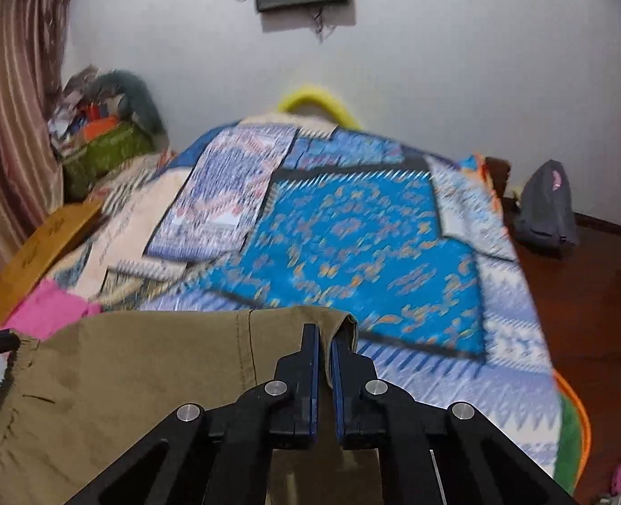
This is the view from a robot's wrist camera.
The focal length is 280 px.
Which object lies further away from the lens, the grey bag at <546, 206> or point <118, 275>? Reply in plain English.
Between point <118, 275> and the grey bag at <546, 206>, the one that lies farther from the camera is the grey bag at <546, 206>.
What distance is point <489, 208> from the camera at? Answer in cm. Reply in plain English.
Point <489, 208> appears at a camera distance of 32.6 centimetres.
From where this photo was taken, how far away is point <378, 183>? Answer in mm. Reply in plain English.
The distance from the camera to point <378, 183> is 382 millimetres.
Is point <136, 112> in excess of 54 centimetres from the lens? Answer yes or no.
yes
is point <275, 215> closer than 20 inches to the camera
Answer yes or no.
yes
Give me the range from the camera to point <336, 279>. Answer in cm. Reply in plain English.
In this image, the depth of point <336, 279> is roughly 24.8 centimetres.
